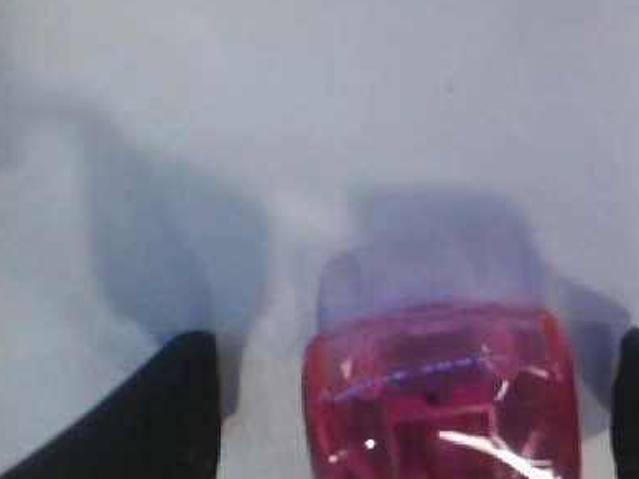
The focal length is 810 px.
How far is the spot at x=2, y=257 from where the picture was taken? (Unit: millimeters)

It's about 120 millimeters away.

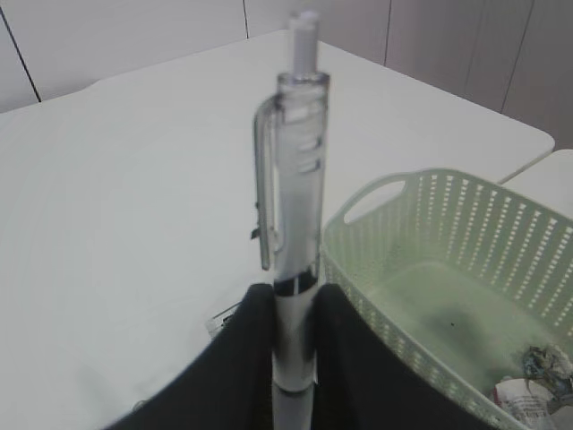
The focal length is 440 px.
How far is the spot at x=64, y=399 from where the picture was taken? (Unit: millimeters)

It's about 318 millimeters away.

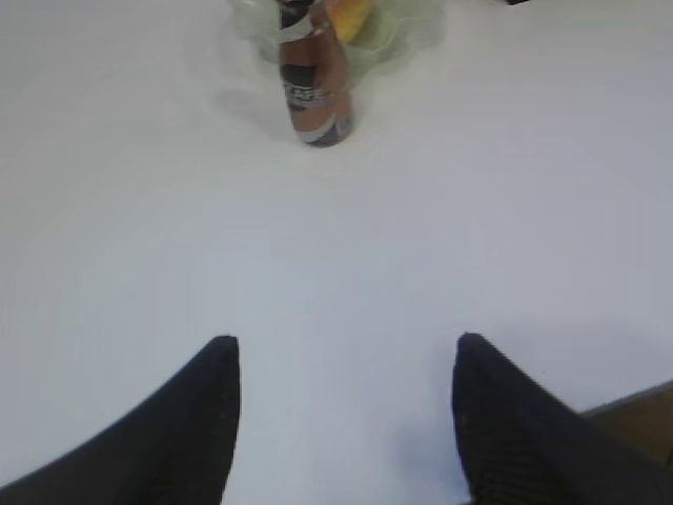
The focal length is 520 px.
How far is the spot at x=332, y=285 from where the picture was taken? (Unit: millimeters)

It's about 393 millimeters away.

